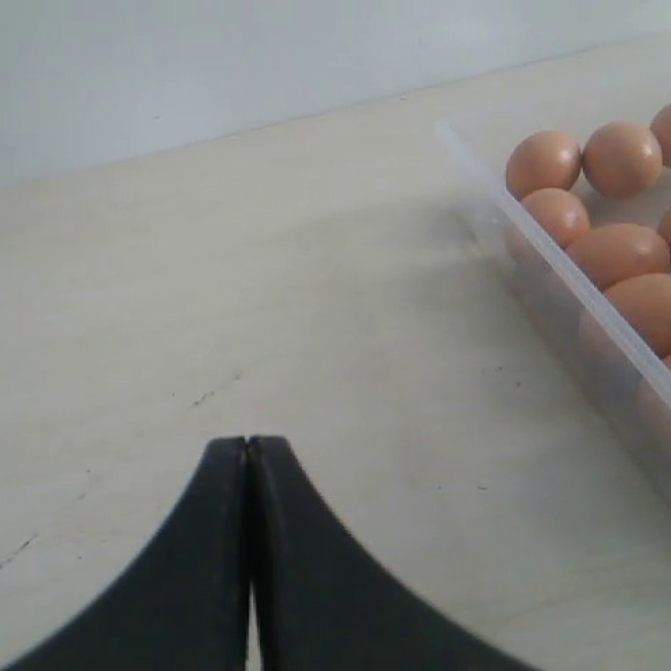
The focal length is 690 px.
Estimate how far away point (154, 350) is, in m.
0.415
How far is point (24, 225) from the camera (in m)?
0.589
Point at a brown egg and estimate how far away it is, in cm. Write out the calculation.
Pixel: (622, 154)
Edge pixels: (605, 126), (638, 191)
Apparent span = √((638 - 605)² + (191 - 126)²) = 73 px
Physical span ≈ 4.4 cm
Distance = focal length × physical span / apparent span = 690 × 4.4 / 73 = 41.6 cm
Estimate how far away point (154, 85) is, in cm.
62.8
